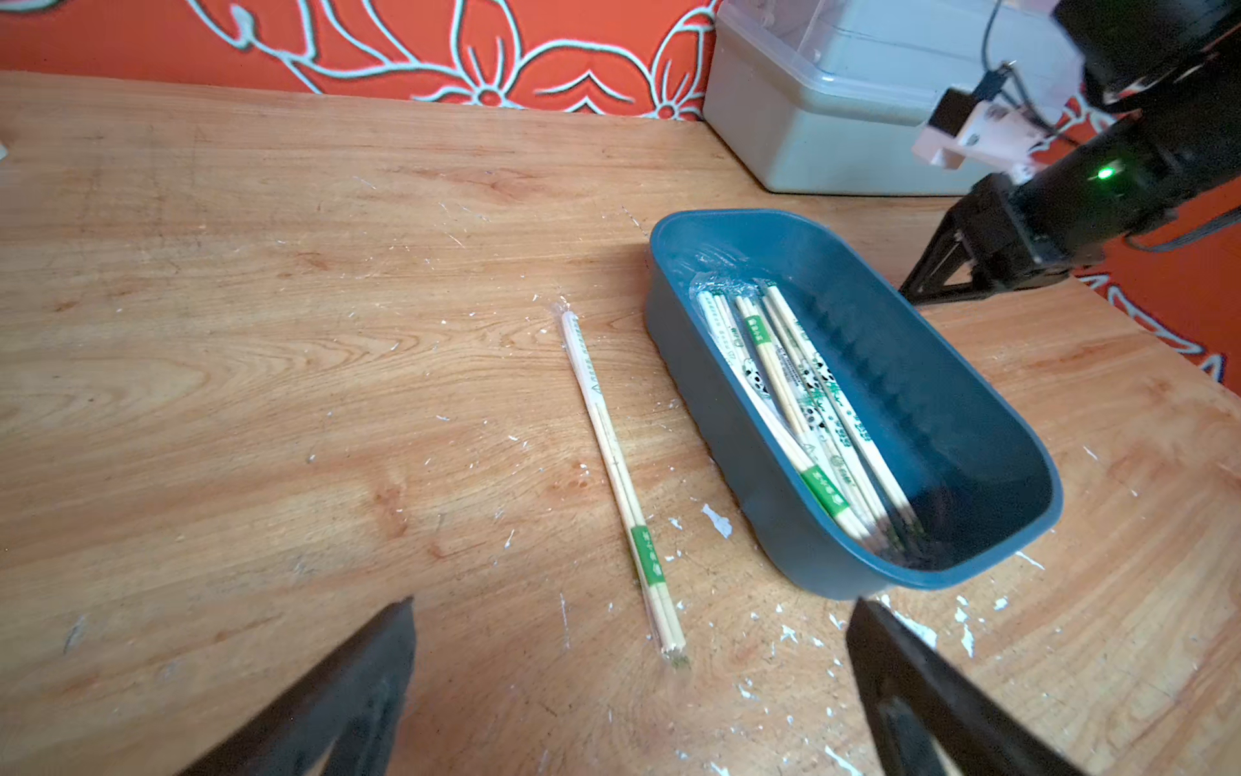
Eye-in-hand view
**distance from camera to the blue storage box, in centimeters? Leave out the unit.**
26.3

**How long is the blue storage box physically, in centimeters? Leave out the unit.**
25.0

